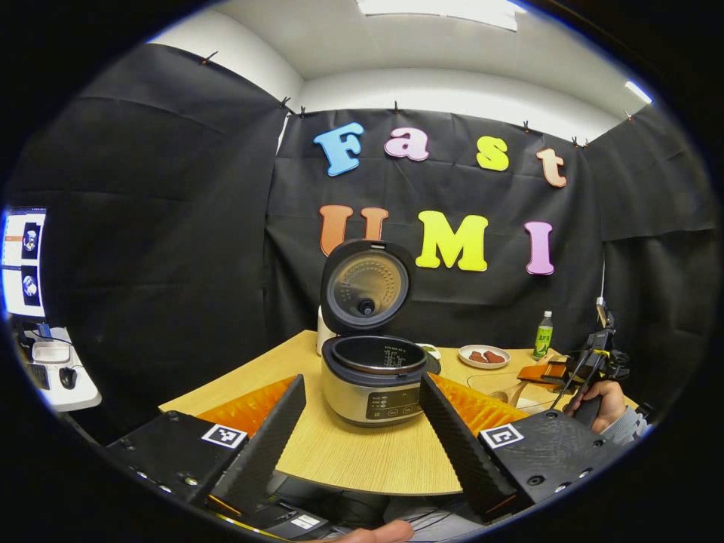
Prompt: Please estimate how far pixel [501, 144] lies from the rice cooker @ [372, 381]. Answer in centimetres.
Response: 131.8

Prompt: Pixel [351, 155] is how far from pixel [237, 247]? Answer in centimetres.
Response: 71.7

Prompt: Which one is more in the foreground, the rice cooker @ [372, 381] or pixel [560, 305]?
Response: rice cooker @ [372, 381]

Prompt: whether pixel [204, 250] is farther from the viewer than pixel [403, 189]
Response: Nope.

Prompt: Who's closer to the camera, pixel [501, 144] or pixel [418, 450]?
Response: pixel [418, 450]

Prompt: What's the camera's distance to pixel [351, 155]? Answer in centimetres.
Response: 104.5

